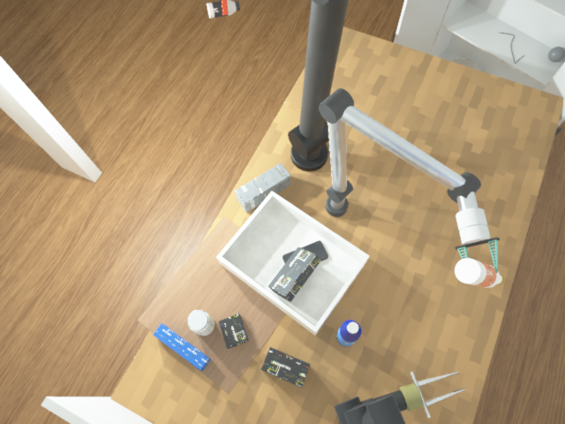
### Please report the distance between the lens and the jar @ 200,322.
1.29m

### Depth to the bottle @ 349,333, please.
1.20m

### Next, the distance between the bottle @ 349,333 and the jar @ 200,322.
0.44m

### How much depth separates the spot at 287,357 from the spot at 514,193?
0.26m

